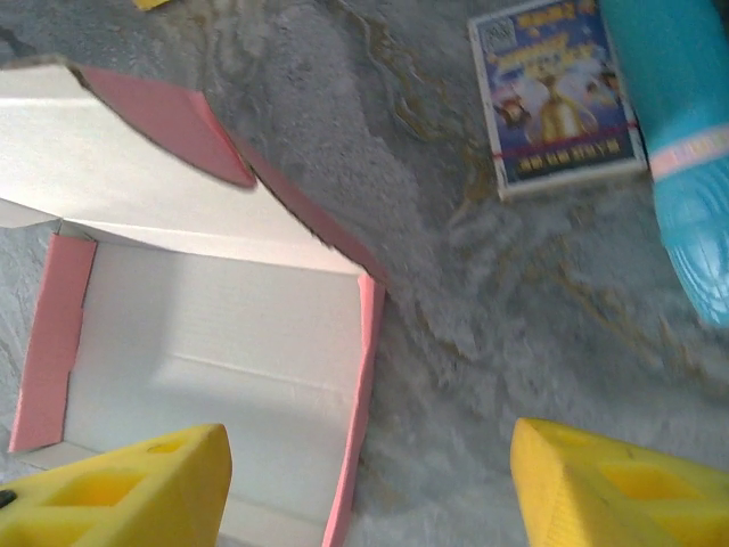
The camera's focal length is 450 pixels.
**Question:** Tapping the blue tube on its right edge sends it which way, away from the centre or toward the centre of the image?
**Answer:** Toward the centre

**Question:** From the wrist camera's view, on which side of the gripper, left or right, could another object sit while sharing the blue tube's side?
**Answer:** Right

